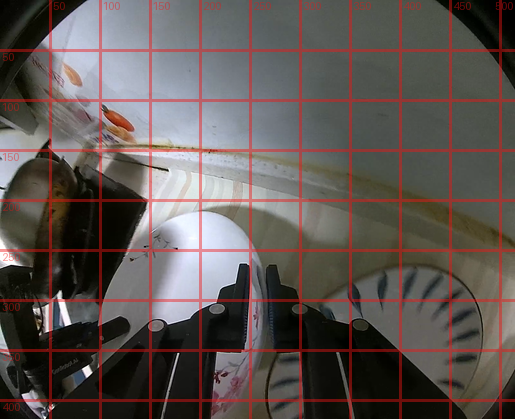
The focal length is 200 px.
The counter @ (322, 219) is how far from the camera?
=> 16.5 cm.
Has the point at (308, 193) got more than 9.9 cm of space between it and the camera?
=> Yes.
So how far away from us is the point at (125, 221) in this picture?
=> 28.7 cm.
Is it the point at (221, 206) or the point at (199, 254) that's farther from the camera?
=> The point at (221, 206).
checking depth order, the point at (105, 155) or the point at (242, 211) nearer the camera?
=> The point at (242, 211).
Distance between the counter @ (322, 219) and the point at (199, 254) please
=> 11.7 cm.
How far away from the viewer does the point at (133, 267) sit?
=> 19.5 cm.
